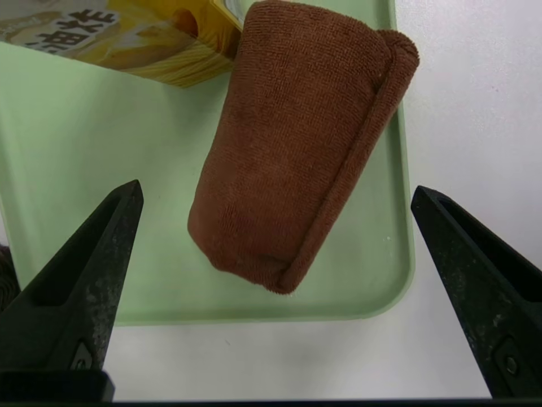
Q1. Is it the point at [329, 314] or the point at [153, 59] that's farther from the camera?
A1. The point at [329, 314].

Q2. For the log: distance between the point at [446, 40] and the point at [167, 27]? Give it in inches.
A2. 5.8 inches.

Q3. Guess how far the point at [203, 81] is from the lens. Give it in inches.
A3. 8.6 inches.

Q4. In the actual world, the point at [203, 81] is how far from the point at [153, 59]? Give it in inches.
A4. 2.7 inches.

